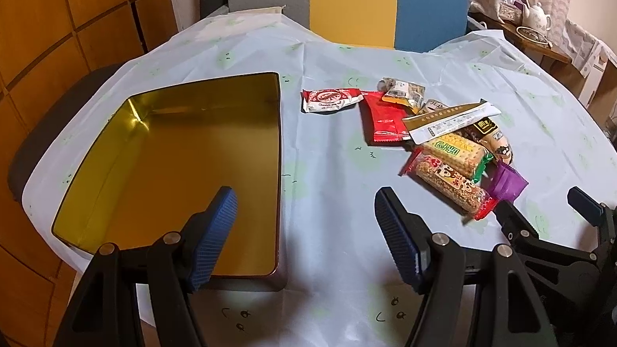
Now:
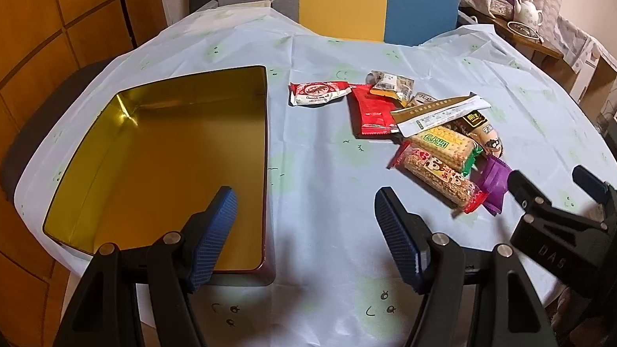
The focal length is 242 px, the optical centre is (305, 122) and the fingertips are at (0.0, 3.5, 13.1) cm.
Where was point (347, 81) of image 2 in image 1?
[359, 88]
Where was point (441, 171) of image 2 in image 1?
[452, 178]
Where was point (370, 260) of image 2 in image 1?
[381, 267]
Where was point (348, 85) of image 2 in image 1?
[360, 92]
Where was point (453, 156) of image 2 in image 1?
[463, 163]
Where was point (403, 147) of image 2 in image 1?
[415, 155]
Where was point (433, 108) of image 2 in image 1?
[444, 115]
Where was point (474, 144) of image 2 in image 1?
[484, 151]
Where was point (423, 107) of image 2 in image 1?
[434, 114]
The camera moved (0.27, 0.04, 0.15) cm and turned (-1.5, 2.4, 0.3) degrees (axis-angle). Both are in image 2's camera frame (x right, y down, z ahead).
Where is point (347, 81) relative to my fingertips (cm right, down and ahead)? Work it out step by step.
Same point in image 1: (359, 88)
Lens distortion: small
Without the rotation = (359, 88) rotated by (1.5, -2.4, -0.3) degrees = (348, 82)
Shift in x = 348 − 347 = 1 px, too small to triangulate
Depth by eye ≈ 36.2 cm
Right of the camera ≈ 6.4 cm
Down from the camera ≈ -6.3 cm
From the fingertips = (right, down, depth) − fingertips = (6.4, -6.3, 36.2) − (0.0, 3.5, 13.1) = (6.4, -9.8, 23.1) cm
Between the fingers? no
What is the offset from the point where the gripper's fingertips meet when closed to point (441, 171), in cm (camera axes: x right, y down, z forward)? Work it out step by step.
Same point in image 1: (452, 178)
Lens distortion: too large to triangulate
Depth by eye ≈ 22.7 cm
Right of the camera ≈ 14.7 cm
Down from the camera ≈ 5.2 cm
From the fingertips = (right, down, depth) − fingertips = (14.7, 5.2, 22.7) − (0.0, 3.5, 13.1) = (14.7, 1.7, 9.6) cm
Between the fingers? no
